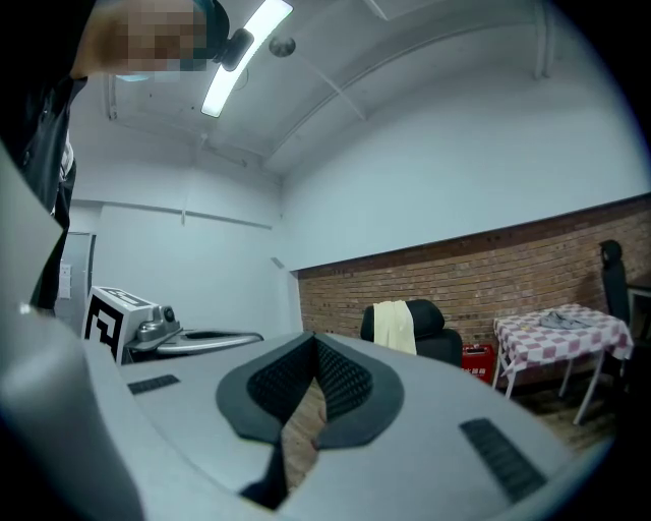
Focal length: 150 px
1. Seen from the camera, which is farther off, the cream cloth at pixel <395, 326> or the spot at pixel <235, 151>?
The spot at pixel <235, 151>.
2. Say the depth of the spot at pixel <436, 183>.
3.1 ft.
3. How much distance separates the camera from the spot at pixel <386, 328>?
1.8 ft.
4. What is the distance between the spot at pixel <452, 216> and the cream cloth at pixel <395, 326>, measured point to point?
3.2 ft.
